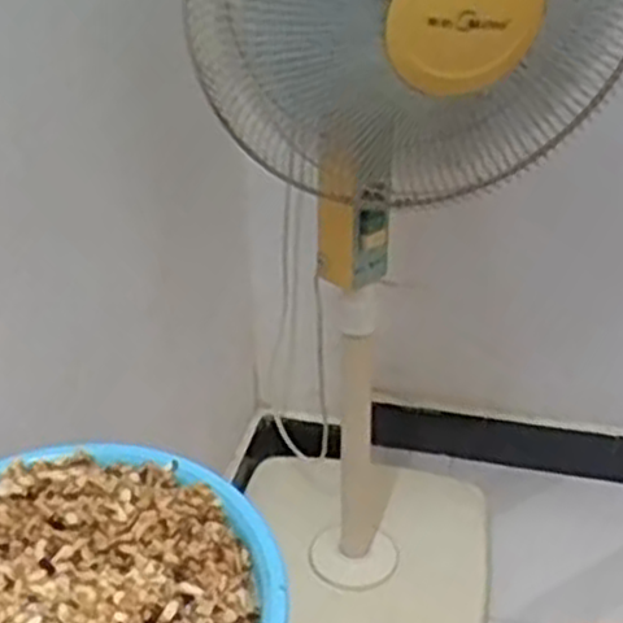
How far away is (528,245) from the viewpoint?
122.3cm

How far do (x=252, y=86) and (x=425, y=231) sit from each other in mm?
492

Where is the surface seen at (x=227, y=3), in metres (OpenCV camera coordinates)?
(-0.062, -0.231, 0.718)

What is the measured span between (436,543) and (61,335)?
602 millimetres

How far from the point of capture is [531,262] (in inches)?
48.81

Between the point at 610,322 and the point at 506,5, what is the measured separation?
0.688 meters

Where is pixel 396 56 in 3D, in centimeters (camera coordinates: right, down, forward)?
(6.6, -19.6, 73.2)

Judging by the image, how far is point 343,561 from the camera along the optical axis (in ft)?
3.961

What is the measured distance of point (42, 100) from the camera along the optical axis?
714 millimetres

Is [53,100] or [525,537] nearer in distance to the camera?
[53,100]

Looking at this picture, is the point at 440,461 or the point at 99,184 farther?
the point at 440,461

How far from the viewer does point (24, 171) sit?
2.413 feet

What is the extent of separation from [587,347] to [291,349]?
41.8cm

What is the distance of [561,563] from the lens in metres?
1.249

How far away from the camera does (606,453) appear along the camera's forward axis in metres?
1.314

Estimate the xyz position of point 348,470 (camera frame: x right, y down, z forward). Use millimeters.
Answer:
(50, 213, 1268)

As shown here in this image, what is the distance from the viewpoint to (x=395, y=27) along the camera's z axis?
710 millimetres

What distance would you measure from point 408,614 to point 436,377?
341mm

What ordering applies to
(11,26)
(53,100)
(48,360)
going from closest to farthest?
(11,26), (53,100), (48,360)

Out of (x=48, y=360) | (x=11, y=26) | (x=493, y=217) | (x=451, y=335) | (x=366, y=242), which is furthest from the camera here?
(x=451, y=335)

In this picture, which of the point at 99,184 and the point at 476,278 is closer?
the point at 99,184

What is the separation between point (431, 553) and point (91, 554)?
738mm

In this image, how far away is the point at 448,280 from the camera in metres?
1.275
